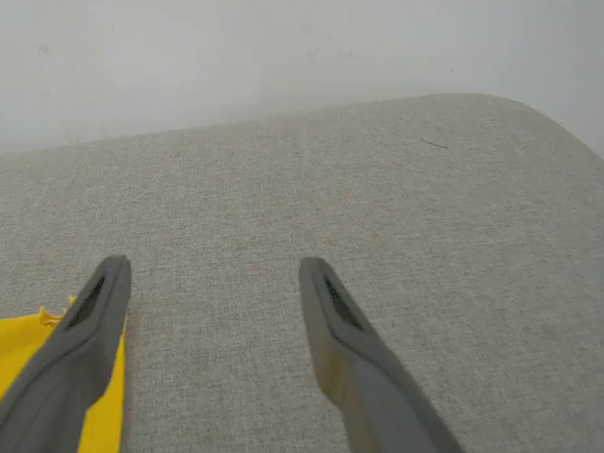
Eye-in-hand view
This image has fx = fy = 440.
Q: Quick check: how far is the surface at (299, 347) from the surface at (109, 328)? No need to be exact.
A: ~14 cm
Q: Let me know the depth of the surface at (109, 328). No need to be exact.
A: 8 cm from the camera.
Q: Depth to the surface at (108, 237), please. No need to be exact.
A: Looks like 26 cm.
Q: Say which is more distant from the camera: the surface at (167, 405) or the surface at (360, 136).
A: the surface at (360, 136)
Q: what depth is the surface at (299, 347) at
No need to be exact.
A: The camera is 21 cm from the surface at (299, 347).
